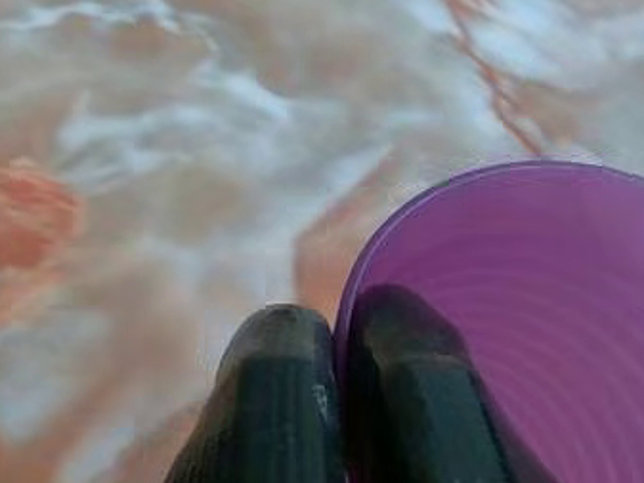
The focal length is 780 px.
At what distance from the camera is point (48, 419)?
18.9 cm

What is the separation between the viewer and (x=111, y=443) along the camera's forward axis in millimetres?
187

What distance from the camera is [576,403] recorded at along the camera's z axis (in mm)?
133

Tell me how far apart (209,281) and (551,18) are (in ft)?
0.623

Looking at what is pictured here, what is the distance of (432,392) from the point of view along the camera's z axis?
0.069 m

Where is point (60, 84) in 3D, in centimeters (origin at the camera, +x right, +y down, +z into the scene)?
(-9.1, -5.4, 26.8)

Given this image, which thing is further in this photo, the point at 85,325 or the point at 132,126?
the point at 132,126

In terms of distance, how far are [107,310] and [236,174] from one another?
64 millimetres

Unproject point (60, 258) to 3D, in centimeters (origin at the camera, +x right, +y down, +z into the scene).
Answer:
(-7.6, 0.5, 22.1)

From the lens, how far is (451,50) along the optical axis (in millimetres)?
303

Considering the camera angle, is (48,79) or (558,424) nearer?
(558,424)

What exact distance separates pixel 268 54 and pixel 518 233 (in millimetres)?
184

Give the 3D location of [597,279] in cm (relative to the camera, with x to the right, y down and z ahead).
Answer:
(4.5, 0.6, 13.0)

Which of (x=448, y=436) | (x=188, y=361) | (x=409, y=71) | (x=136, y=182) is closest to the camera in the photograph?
(x=448, y=436)

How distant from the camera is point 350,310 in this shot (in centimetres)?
9.9

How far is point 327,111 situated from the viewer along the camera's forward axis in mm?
273

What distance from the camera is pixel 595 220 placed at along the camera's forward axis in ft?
0.418

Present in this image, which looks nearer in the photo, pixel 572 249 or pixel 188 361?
pixel 572 249

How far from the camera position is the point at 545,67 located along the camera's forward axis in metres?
0.301

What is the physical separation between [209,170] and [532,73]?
131 millimetres

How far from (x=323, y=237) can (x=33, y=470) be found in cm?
10.6

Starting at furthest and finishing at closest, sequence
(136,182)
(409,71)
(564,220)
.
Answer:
(409,71), (136,182), (564,220)
